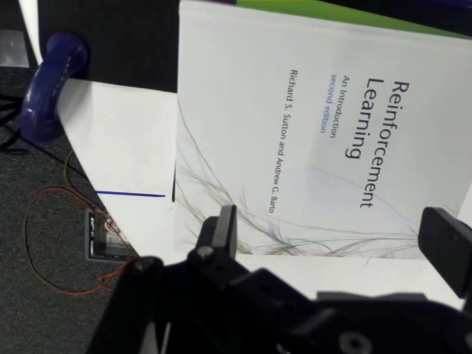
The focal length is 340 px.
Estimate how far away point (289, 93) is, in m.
0.229
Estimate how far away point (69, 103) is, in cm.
29.4
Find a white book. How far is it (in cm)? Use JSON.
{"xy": [335, 142], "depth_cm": 24.6}
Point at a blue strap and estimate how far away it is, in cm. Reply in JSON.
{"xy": [44, 99], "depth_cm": 26.1}
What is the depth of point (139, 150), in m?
0.316
